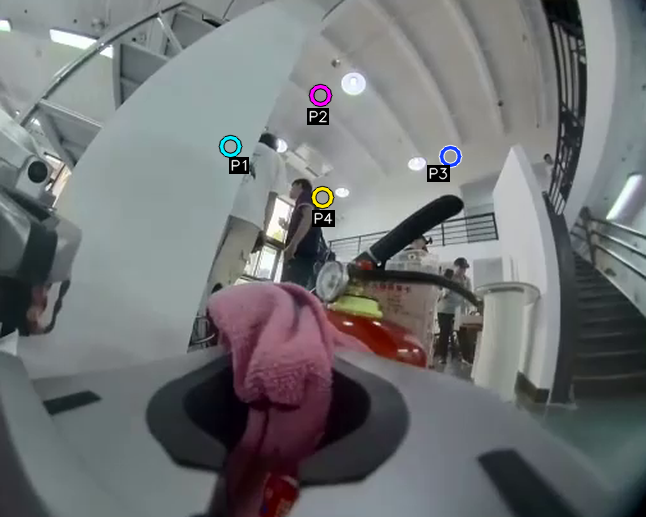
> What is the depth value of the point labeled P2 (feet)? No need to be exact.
15ft
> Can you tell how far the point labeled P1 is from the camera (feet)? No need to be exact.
1ft
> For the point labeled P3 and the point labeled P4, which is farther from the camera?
the point labeled P4
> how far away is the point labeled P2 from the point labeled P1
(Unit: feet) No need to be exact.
20ft
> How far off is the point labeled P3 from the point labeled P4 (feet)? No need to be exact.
18ft
